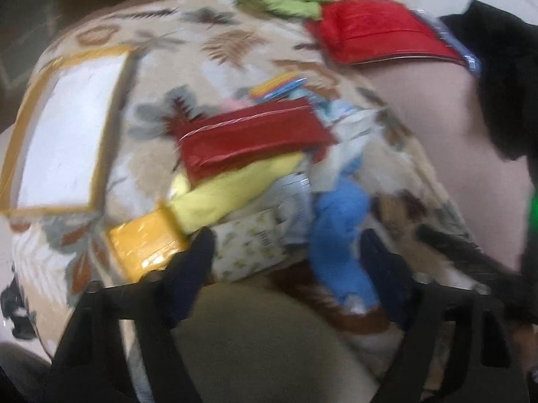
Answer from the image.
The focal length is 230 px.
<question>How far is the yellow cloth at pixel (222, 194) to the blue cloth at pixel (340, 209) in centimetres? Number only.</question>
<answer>12.0</answer>
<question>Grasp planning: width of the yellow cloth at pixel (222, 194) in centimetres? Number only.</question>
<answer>3.4</answer>
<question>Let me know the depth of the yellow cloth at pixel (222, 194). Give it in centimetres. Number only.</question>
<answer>21.1</answer>
